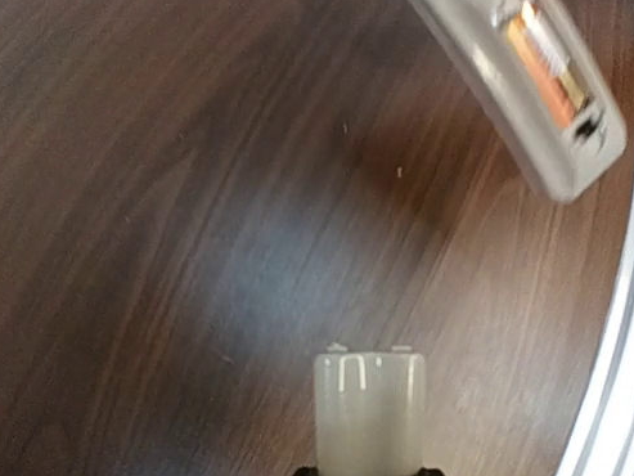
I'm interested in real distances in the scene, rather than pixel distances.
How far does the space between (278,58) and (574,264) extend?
0.750ft

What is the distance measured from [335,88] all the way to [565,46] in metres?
0.16

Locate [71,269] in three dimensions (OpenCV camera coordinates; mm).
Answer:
(-146, 16, 229)

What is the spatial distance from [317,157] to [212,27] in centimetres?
13.3

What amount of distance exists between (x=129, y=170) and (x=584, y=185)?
240 mm

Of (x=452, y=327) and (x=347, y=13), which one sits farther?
(x=347, y=13)

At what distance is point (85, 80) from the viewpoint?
0.27m

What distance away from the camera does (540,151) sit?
0.14 meters

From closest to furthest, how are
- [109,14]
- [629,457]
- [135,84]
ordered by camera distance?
1. [629,457]
2. [135,84]
3. [109,14]

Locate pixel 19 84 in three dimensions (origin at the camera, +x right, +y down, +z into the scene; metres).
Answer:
(-0.234, -0.121, 0.272)

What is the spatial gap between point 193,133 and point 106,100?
7.5 centimetres

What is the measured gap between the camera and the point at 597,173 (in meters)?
0.14

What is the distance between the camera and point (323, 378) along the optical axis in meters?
0.08

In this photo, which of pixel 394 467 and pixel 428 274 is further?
pixel 428 274

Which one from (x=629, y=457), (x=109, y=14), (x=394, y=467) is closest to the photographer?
(x=394, y=467)

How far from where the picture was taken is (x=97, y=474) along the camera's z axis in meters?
0.19

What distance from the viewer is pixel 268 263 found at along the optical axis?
0.23m

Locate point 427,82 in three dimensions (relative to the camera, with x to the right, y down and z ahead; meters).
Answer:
(0.070, -0.102, 0.265)

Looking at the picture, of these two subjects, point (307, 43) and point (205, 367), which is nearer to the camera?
point (205, 367)

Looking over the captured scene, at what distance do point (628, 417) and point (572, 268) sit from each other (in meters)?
0.10

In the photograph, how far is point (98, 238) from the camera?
234mm

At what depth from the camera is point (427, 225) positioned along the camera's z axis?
235mm

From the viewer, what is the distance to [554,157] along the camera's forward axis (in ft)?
0.45
